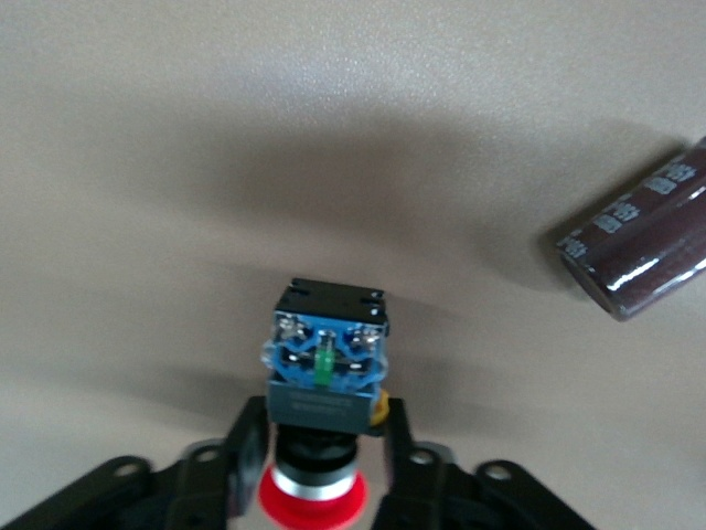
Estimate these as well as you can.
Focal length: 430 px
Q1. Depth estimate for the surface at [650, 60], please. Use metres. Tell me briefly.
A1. About 0.120 m.

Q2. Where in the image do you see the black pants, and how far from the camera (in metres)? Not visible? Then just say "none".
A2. none

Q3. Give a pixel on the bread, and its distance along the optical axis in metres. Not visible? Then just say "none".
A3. none

